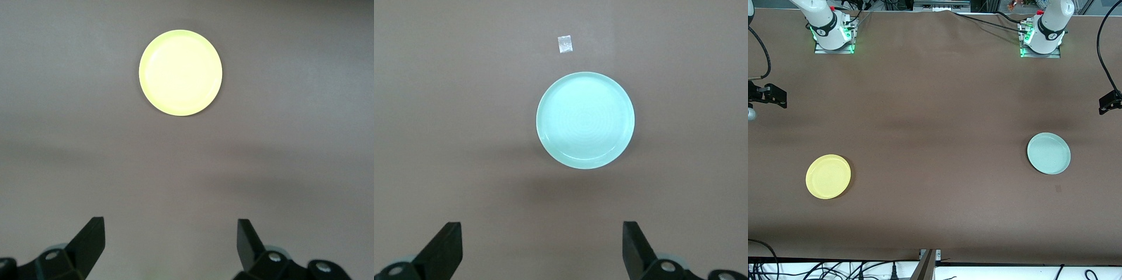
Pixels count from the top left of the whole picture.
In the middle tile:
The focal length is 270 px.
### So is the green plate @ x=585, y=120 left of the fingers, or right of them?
right

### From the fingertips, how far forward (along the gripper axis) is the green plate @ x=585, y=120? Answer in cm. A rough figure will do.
36

